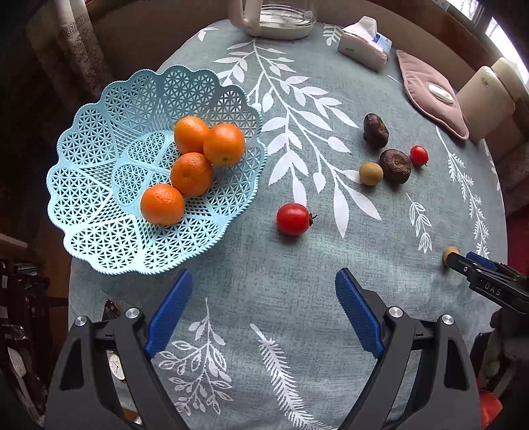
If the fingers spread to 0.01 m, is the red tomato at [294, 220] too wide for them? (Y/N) Y
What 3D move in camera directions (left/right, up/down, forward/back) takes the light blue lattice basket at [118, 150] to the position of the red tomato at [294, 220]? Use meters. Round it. 0.19 m right, 0.08 m down, 0.02 m back
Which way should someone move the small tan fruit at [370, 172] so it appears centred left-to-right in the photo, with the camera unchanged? left
